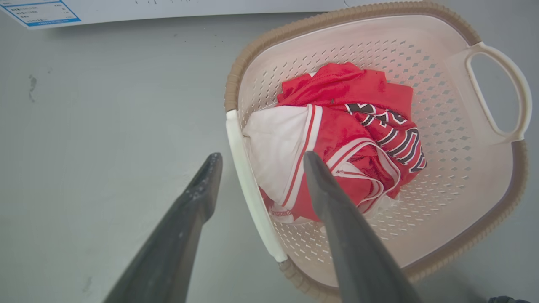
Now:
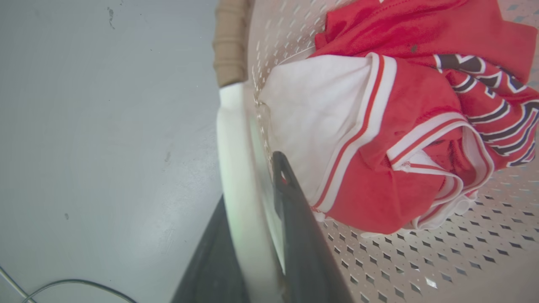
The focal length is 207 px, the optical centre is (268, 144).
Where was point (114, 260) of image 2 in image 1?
out of view
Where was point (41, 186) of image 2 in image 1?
out of view
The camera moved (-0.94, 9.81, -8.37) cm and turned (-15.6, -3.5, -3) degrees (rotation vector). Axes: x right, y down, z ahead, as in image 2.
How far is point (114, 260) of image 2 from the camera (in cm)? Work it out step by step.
In image 1: out of view, so can't triangulate
Depth by eye ≈ 30.1 cm
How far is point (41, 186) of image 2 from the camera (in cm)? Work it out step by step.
In image 1: out of view, so can't triangulate
Depth by eye ≈ 28.8 cm
